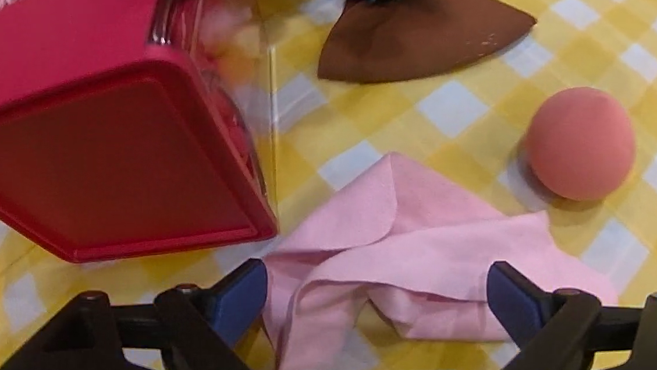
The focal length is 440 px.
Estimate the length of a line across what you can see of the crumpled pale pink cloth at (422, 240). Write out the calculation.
Real size ~ 7.7 cm
Endpoints: (403, 155), (446, 340)
Size in pixels = sqrt((446 - 403)**2 + (340 - 155)**2) = 190 px
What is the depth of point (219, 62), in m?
0.130
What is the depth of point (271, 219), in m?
0.174
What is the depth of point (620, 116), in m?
0.176
